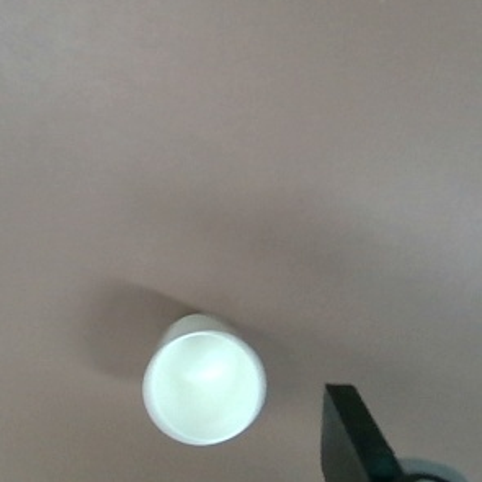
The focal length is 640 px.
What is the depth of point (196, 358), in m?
0.428
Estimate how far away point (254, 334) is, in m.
0.506
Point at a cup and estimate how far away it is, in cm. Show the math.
Pixel: (203, 383)
Opposite edges: (160, 430), (243, 339)
Apparent size = √((243 − 160)² + (430 − 339)²) = 123 px
Real size ≈ 8.2 cm
Depth = focal length × real size ÷ apparent size = 640 × 8.2 ÷ 123 = 42.7 cm
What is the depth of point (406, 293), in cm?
50.6
